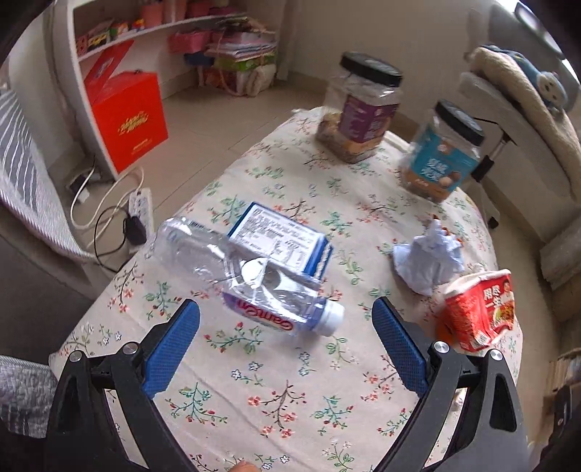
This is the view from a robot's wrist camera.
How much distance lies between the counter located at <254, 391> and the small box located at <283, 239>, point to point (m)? 0.154 m
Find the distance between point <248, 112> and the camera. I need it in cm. 87.3 cm
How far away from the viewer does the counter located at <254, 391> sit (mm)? 167 mm
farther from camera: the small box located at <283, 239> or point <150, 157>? point <150, 157>
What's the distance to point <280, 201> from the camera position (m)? 0.279 m
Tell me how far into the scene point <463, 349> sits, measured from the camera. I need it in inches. 7.3 in
